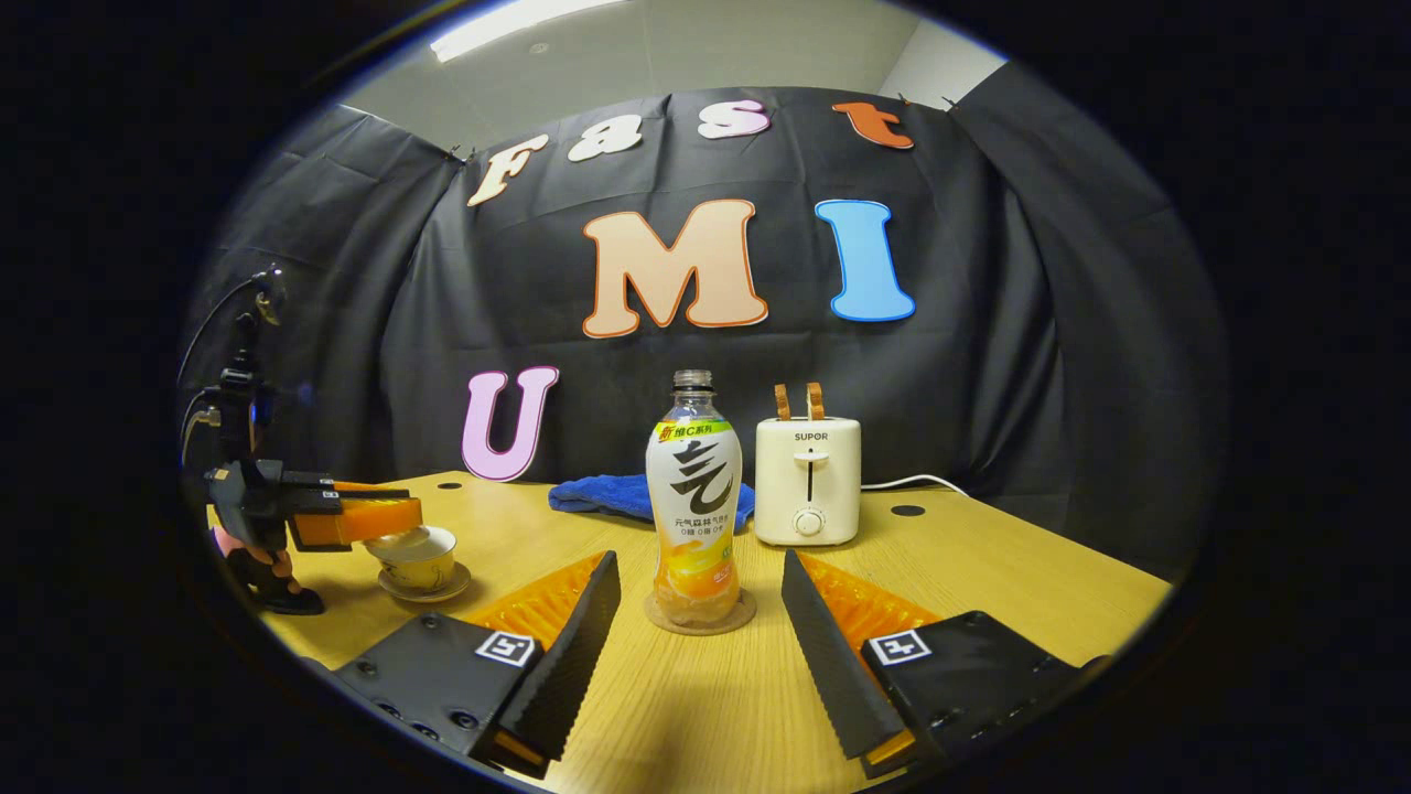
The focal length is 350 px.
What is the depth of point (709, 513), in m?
0.218
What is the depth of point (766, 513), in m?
0.397
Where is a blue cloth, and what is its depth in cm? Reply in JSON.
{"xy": [610, 494], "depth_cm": 48.6}
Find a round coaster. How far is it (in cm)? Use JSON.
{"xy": [742, 613], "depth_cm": 24.9}
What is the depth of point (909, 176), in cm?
56.3
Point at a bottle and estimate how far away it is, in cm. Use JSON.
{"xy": [692, 448], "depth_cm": 21.3}
